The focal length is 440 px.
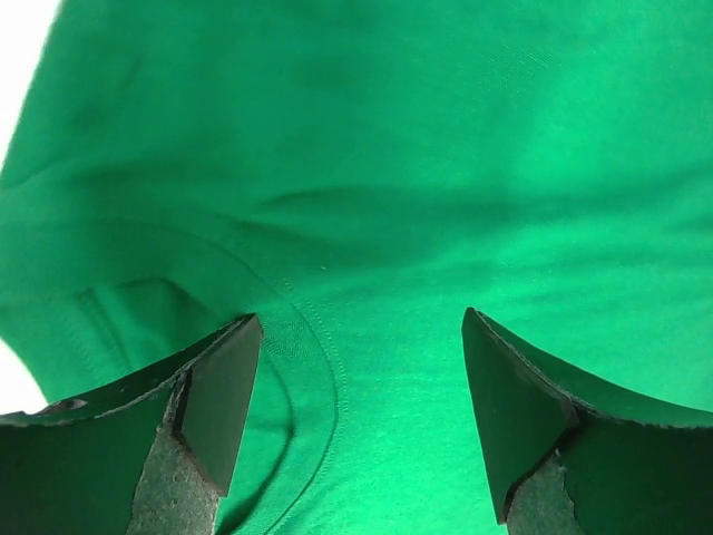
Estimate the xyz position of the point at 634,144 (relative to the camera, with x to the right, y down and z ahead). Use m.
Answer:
(0.113, -0.052, 0.179)

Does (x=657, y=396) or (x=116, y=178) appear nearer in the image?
(x=116, y=178)

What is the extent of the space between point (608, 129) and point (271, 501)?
21.3cm

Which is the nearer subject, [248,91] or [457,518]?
[248,91]

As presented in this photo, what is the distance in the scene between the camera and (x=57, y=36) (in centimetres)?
10.1

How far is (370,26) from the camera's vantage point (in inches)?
4.89

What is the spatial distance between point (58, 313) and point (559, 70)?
0.597ft

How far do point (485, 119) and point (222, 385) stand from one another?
4.71 inches

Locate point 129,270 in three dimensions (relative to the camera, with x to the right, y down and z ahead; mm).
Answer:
(-70, 0, 130)

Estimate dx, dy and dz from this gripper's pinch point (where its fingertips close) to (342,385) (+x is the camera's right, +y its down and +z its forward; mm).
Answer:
(-7, 29, 30)

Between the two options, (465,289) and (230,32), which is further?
(465,289)

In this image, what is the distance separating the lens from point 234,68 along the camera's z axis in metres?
0.117

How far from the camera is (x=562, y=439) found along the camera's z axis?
2.99 inches

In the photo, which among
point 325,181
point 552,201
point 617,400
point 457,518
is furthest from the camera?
point 457,518

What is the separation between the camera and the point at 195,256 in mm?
137

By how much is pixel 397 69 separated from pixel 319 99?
1.02 inches

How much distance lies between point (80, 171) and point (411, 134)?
97 millimetres

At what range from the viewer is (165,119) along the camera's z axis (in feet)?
0.381

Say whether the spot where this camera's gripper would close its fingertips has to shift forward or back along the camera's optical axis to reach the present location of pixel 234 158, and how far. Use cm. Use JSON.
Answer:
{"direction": "back", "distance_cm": 2.3}

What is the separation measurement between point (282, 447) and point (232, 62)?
147mm

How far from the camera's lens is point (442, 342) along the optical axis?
0.187 meters

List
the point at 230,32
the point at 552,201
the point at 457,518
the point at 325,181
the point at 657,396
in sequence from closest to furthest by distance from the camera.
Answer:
the point at 230,32
the point at 325,181
the point at 552,201
the point at 457,518
the point at 657,396

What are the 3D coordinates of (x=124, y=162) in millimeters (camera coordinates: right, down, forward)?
(-65, -29, 118)

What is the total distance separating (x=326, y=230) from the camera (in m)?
0.146

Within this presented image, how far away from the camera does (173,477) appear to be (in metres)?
0.084

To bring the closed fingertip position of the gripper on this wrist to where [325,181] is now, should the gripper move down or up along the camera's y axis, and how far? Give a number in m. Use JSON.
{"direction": "up", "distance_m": 0.047}

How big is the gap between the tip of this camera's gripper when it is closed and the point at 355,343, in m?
0.024
